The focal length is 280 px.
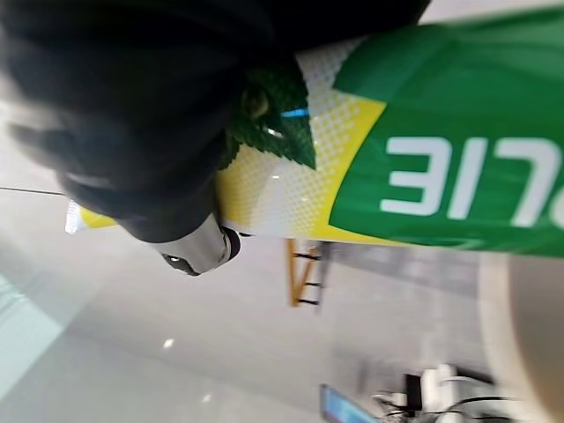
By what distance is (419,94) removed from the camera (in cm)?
6.1

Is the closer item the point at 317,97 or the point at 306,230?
the point at 317,97

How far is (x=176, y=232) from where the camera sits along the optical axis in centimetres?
8.9

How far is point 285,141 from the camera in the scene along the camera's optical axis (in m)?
0.073

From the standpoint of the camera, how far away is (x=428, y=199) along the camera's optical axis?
0.283 feet

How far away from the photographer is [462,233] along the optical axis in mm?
78

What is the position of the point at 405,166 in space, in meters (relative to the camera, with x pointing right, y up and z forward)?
(0.042, 0.018, 0.085)

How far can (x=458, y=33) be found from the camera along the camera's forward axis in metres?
0.062

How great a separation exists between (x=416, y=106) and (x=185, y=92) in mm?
51

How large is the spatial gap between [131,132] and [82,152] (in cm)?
1.4

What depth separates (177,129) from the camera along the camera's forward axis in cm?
6.4

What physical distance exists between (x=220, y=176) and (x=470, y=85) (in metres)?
0.067

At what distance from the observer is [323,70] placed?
0.070m

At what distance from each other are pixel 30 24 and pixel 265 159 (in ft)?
0.176

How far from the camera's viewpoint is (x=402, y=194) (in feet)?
0.283

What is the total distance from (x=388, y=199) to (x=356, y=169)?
0.76 inches

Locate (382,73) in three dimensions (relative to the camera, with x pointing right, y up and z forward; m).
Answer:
(0.026, 0.035, 0.064)

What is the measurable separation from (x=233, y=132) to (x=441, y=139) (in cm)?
5.3

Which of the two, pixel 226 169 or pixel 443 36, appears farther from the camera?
pixel 226 169

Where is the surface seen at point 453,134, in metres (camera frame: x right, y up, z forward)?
(0.044, 0.022, 0.066)

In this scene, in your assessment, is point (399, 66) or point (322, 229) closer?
point (399, 66)
